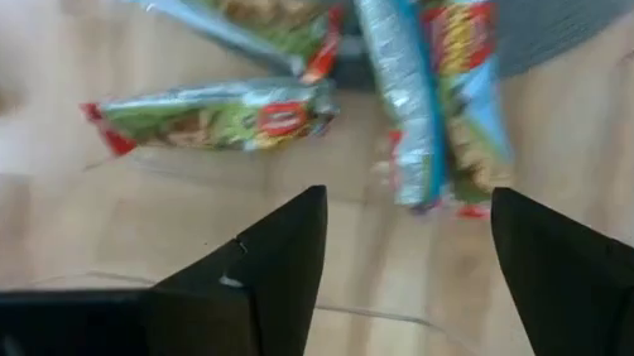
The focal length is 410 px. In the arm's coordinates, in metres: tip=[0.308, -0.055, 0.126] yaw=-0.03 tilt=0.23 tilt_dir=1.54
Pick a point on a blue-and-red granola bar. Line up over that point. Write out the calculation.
Blue-and-red granola bar: pixel (435, 78)
Spot straight below the gripper: (393, 148)
Offset right in the picture: about 0.019 m
Offset up in the picture: about 0.035 m
Picture right, in the arm's axes = (cos(yaw), sin(yaw)) = (cos(-0.03), sin(-0.03)) = (1.000, -0.030)
Picture up, in the arm's axes = (-sin(yaw), cos(yaw)) = (0.030, 1.000)
Move = offset right * picture right + offset up * picture up = 0.019 * (1.000, -0.030) + 0.035 * (0.030, 1.000) = (0.020, 0.034) m
New position = tip + move = (0.308, -0.055) + (0.020, 0.034) = (0.328, -0.021) m
Distance to move = sqrt(0.020^2 + 0.034^2) = 0.039 m
Already lined up (within 0.02 m)? 0.039 >= 0.02, so no
